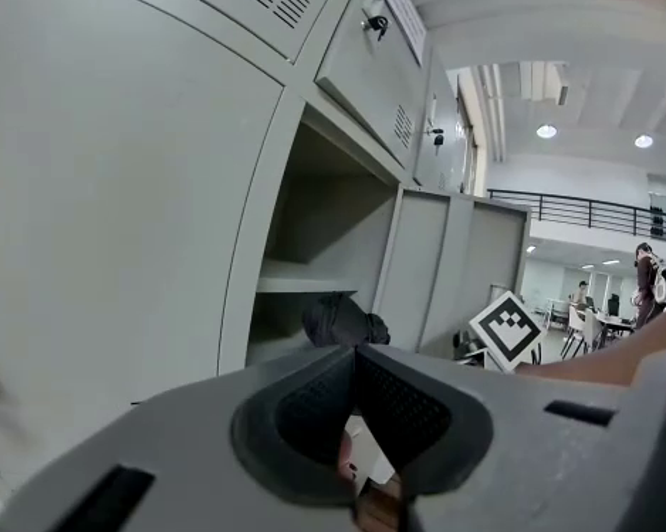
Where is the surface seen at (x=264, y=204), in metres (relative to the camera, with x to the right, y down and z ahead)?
(-0.066, -0.058, 0.197)

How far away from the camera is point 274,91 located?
0.548 feet

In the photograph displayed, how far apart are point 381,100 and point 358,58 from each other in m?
0.08

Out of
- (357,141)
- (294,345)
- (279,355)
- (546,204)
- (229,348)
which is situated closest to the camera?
(229,348)

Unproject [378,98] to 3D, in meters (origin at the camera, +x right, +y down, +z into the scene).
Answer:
(0.066, -0.254, 0.264)

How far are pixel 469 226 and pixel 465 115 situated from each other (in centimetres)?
528.8

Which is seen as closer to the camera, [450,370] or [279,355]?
[450,370]

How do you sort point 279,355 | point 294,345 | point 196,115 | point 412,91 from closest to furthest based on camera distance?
1. point 196,115
2. point 412,91
3. point 279,355
4. point 294,345

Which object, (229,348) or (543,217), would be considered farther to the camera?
(543,217)

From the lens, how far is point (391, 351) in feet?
0.33

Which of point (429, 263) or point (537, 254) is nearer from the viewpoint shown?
point (429, 263)

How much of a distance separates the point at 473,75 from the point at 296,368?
5.10 m

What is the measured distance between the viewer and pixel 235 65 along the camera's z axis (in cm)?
13.3

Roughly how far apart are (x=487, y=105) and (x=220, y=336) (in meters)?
5.93

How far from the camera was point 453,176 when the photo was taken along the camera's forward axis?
2.200 feet

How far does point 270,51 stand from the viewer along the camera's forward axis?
14.8 centimetres

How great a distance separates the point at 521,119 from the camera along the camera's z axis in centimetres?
322.5

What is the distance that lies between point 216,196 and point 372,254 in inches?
12.72

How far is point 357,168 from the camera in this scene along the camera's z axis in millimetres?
425

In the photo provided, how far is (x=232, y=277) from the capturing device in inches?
7.47

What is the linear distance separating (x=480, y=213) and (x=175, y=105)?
0.45 meters

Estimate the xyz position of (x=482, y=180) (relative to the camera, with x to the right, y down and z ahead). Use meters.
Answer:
(4.029, -2.249, 4.726)

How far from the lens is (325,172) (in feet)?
1.64
